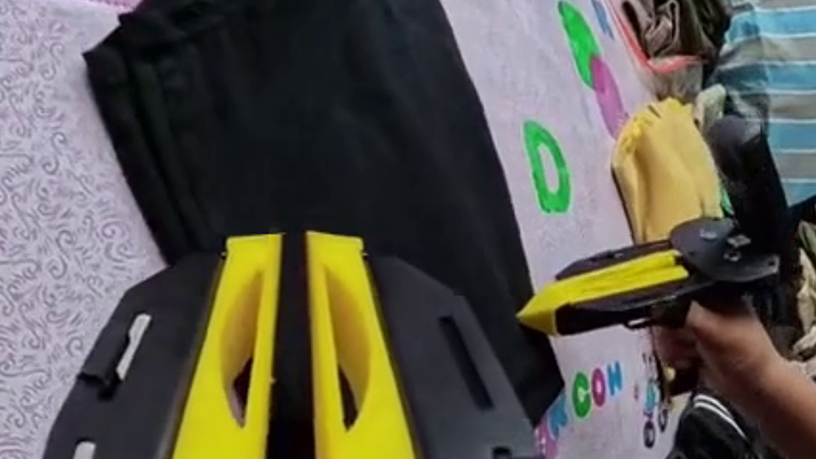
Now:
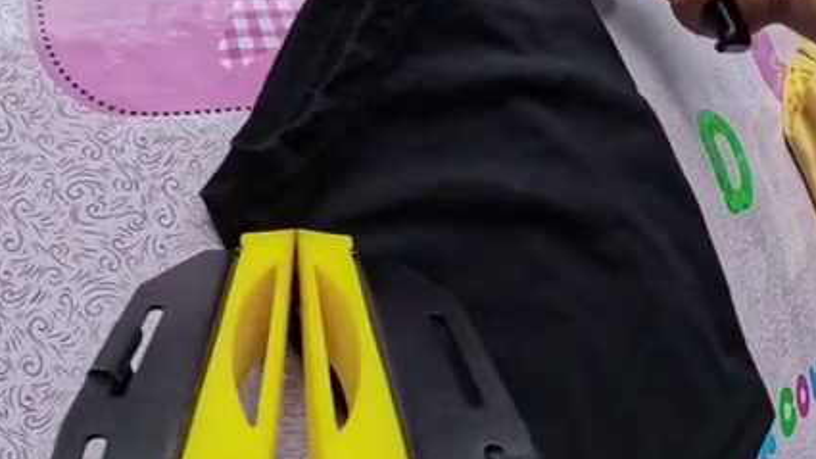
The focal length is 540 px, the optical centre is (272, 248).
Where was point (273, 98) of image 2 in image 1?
[156, 5]
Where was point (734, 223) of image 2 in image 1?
[544, 220]
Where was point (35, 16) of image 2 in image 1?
out of view
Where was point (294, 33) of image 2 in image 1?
out of view
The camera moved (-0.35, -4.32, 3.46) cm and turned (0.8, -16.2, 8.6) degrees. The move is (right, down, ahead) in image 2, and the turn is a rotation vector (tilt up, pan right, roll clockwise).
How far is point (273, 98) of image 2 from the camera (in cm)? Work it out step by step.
Match in image 1: (156, 5)
Lens distortion: too large to triangulate
Estimated depth ≈ 18.2 cm
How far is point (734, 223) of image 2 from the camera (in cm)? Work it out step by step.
Match in image 1: (544, 220)
Lens distortion: too large to triangulate
Estimated depth ≈ 29.2 cm
